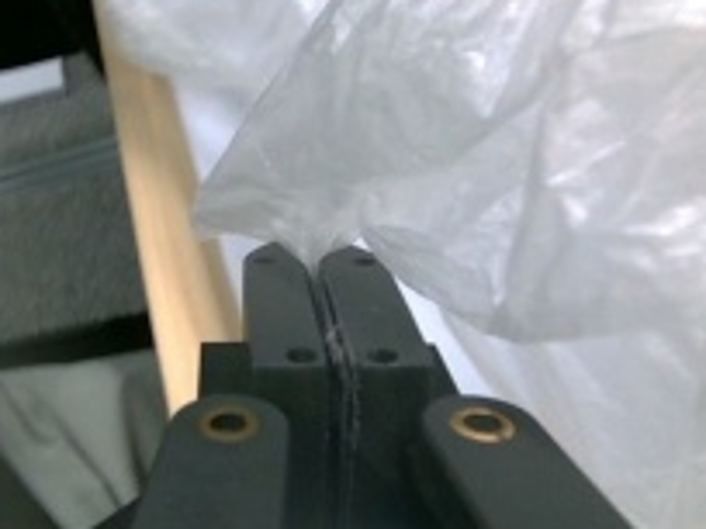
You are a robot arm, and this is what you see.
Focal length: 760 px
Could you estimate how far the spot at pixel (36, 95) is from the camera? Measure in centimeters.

168.2

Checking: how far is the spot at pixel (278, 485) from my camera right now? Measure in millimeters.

63

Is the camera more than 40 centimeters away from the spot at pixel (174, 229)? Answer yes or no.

no

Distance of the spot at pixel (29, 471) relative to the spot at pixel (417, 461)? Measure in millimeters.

286

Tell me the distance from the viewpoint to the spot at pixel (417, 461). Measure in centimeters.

7.4

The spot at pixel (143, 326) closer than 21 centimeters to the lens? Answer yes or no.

no

